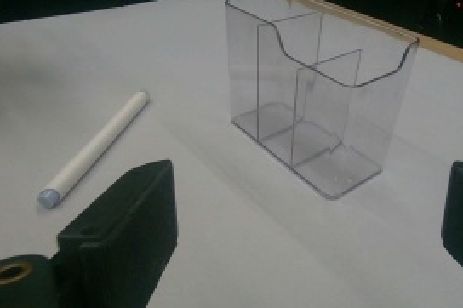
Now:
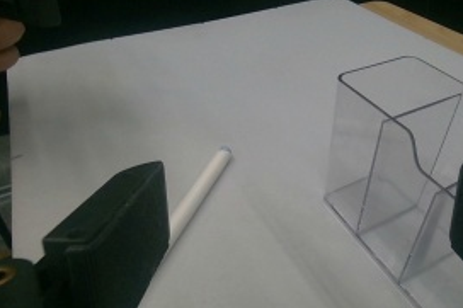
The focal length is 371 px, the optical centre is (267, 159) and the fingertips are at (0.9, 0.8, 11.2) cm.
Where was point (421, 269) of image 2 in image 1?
[308, 158]
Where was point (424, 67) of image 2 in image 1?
out of view
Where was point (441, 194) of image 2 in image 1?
[305, 70]
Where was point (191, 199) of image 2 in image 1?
[110, 126]
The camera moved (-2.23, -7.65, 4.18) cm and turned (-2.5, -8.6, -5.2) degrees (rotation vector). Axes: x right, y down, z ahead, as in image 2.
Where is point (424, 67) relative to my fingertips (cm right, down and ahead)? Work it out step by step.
In image 1: out of view, so can't triangulate
Depth by eye: about 22.7 cm
Right of the camera = (x - centre x) * depth / focal length = (424 - 267) * 22.7 / 371 = 9.6 cm
Down from the camera = (y - centre y) * depth / focal length = (67 - 159) * 22.7 / 371 = -5.6 cm
Offset = (right, down, depth) - fingertips = (9.6, -5.6, 22.7) - (0.9, 0.8, 11.2) = (8.7, -6.4, 11.5) cm
Between the fingers? no
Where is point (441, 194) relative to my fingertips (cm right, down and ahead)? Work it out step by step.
In image 1: (305, 70)
Lens distortion: small
Without the rotation = (305, 70) rotated by (2.5, 8.6, 5.2) degrees = (372, 56)
Disparity in y = 56 - 194 = -138 px
Pixels from centre = 56 - 159 = -103 px
Depth = (focal length * move down - pixels from centre * move ahead) / disparity = (371 * (-7.65) - (-103) * 4.18) / (-138) = (-2838.15 - (-430.54)) / (-138) = -2407.61 / (-138) = 17.4 cm
Right of the camera = (x - centre x) * depth / focal length = (441 - 267) * 17.4 / 371 = 8.2 cm
Down from the camera = (y - centre y) * depth / focal length = (194 - 159) * 17.4 / 371 = 1.6 cm
Offset = (right, down, depth) - fingertips = (8.2, 1.6, 17.4) - (0.9, 0.8, 11.2) = (7.3, 0.8, 6.2) cm
Between the fingers? no
